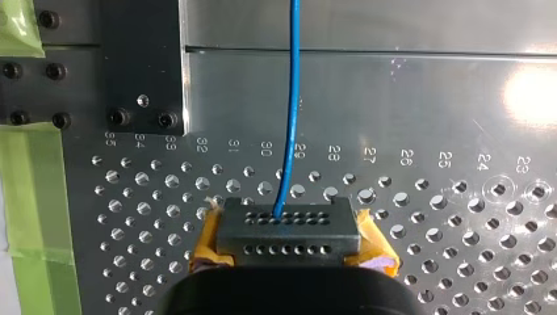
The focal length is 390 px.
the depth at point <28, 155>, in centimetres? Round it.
Approximately 26 cm.
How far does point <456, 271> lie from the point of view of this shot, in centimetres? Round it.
The depth is 23 cm.
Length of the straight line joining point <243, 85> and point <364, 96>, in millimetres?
It's about 68 mm.
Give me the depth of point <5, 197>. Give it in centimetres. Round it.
27 cm, roughly.
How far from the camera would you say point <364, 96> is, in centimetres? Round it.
Around 22 cm.
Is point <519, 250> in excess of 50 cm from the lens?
no
